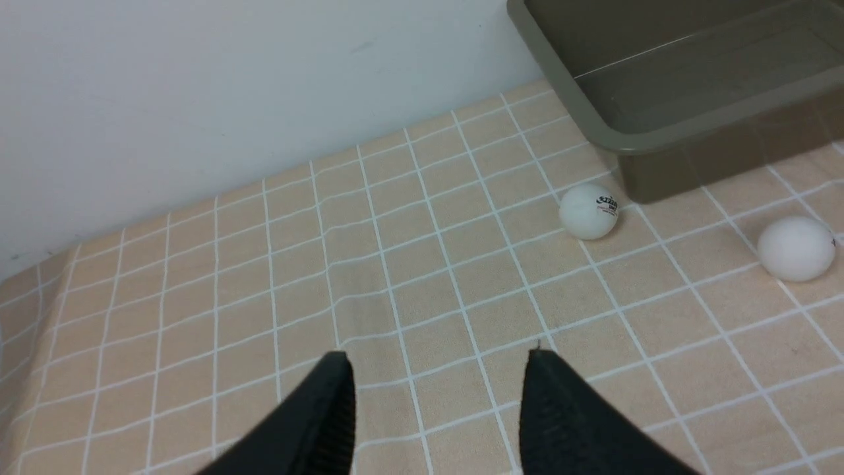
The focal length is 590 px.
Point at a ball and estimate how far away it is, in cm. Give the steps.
Location: (587, 203)
Opposite edges: (559, 210), (617, 213)
Span in the image = sqrt((617 - 559)^2 + (213 - 210)^2) = 58 px
True span ≈ 3.8 cm
Distance = focal length * true span / span in the image = 590 * 3.8 / 58 = 38.7 cm
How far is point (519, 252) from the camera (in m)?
0.43
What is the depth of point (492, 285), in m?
0.42
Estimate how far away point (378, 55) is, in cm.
51.6
